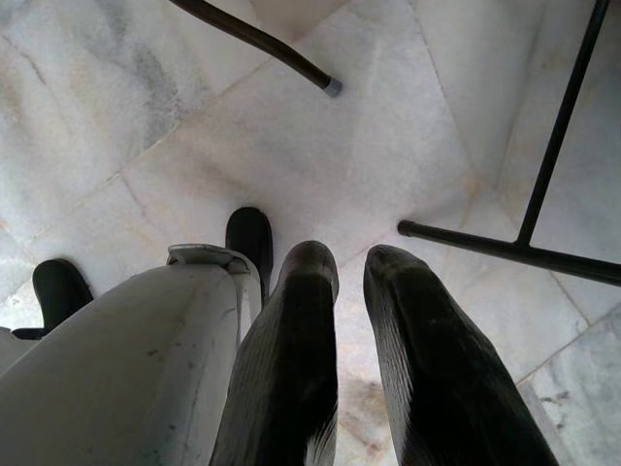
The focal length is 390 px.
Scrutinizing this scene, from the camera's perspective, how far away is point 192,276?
222 mm

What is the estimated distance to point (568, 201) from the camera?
63.8 cm

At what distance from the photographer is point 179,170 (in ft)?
2.023

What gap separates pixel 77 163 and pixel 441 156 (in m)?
0.578

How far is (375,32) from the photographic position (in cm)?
61.6

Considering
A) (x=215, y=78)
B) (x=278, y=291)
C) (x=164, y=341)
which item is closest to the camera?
(x=278, y=291)

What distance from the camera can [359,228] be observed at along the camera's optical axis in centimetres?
62.8

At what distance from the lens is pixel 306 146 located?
62.0cm

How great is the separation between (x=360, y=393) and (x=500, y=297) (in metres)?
0.280

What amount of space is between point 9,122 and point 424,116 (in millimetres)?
655

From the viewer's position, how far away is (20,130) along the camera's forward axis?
24.10 inches

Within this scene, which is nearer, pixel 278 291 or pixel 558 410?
pixel 278 291

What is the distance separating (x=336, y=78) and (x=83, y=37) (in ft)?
1.311

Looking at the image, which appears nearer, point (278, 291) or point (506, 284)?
point (278, 291)

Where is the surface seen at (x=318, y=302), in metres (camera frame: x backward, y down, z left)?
(-0.066, 0.012, -0.002)

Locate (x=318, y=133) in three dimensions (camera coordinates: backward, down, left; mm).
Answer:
(-619, -151, -14)

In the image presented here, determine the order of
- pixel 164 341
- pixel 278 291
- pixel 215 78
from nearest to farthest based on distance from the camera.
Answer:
1. pixel 278 291
2. pixel 164 341
3. pixel 215 78

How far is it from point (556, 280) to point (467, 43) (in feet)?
1.361

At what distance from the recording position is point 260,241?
59.1 cm

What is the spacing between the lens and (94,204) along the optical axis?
2.022ft

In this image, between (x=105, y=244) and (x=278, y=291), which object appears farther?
(x=105, y=244)

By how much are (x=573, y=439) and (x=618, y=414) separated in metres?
0.084

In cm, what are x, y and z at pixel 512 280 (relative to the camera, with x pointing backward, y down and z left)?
(-64.3, 8.5, -33.6)
